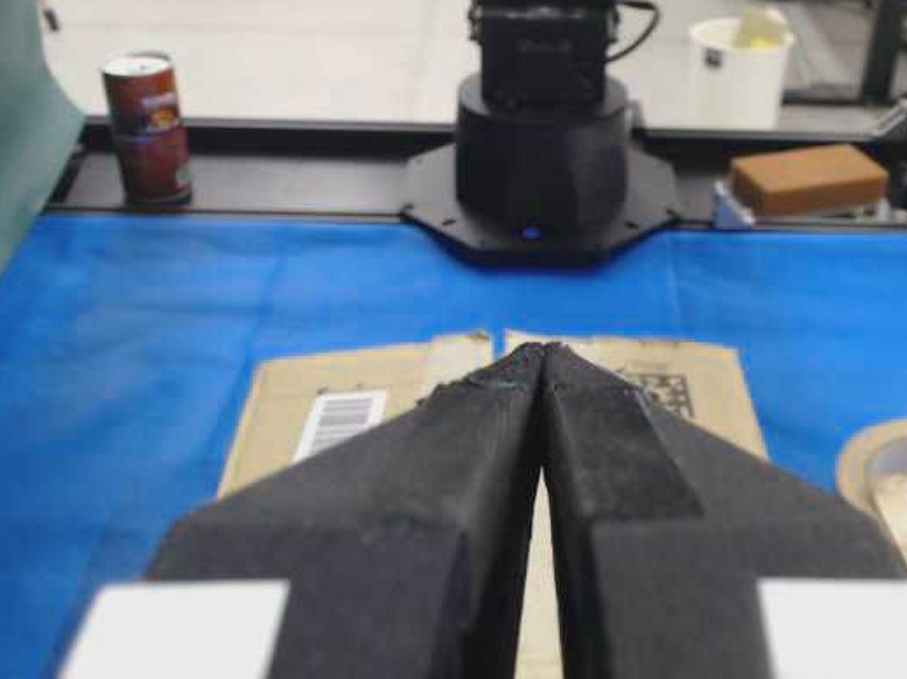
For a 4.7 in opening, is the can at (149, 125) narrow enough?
Yes.

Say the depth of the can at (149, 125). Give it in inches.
32.1

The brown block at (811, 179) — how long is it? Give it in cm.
11.2

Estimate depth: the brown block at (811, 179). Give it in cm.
80.3

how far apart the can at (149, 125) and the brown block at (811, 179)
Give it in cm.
48.3

